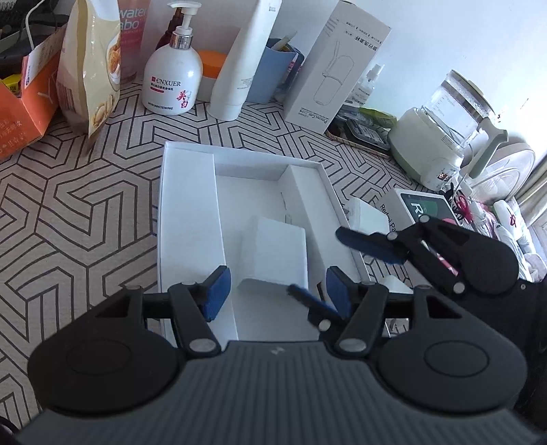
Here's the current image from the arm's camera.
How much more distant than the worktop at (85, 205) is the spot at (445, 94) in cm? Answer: 18.8 cm
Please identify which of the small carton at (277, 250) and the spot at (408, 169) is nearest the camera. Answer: the small carton at (277, 250)
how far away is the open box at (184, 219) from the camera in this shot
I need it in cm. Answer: 17.8 cm
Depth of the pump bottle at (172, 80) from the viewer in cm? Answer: 24.8 cm
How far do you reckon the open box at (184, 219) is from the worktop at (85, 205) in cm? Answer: 10.0 cm
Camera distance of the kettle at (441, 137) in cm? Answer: 39.1 cm
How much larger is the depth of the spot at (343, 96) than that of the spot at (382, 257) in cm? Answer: 18.0 cm
